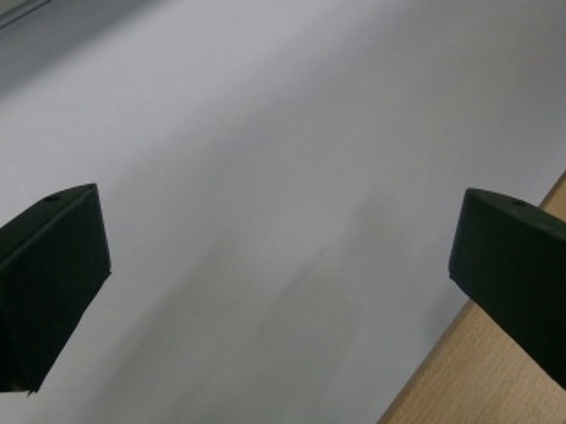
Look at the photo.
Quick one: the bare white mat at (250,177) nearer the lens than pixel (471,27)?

Yes.

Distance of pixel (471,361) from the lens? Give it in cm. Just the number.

13.7

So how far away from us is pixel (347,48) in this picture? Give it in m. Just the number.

0.183

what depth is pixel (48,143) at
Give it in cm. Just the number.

15.1

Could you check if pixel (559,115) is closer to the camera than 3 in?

No.

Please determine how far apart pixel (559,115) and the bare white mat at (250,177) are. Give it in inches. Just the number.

5.2

